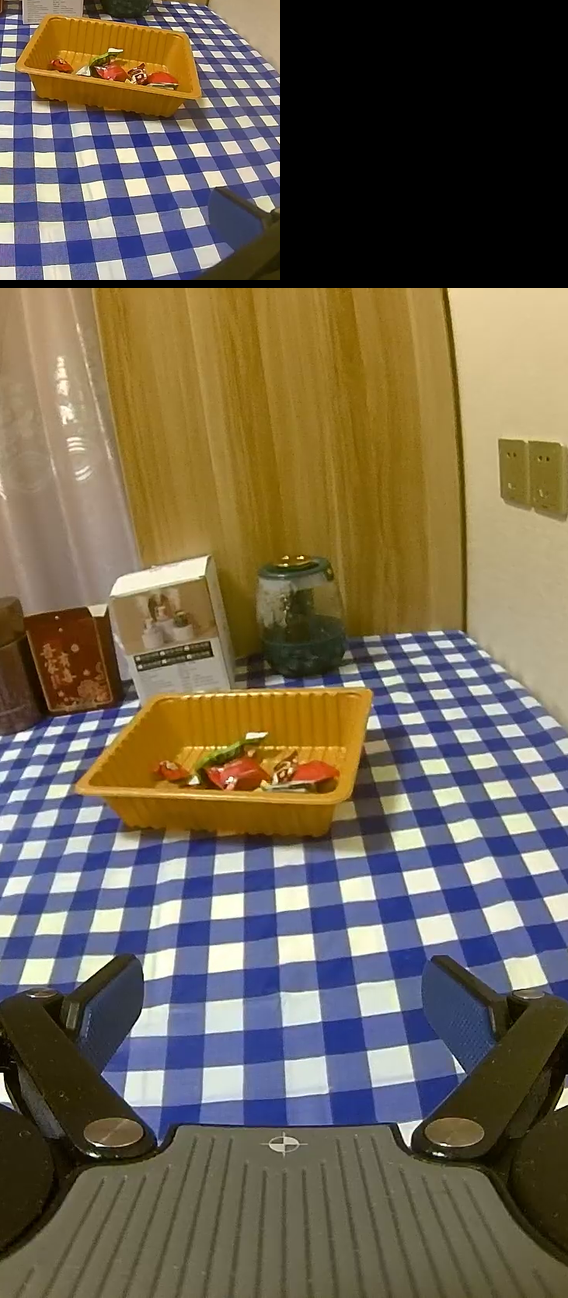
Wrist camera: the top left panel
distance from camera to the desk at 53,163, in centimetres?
Approx. 45.9 cm

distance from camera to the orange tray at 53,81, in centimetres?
Approx. 53.0 cm

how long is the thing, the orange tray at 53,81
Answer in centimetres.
Approx. 27.5 cm

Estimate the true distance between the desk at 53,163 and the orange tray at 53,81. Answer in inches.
Approx. 5.2 in

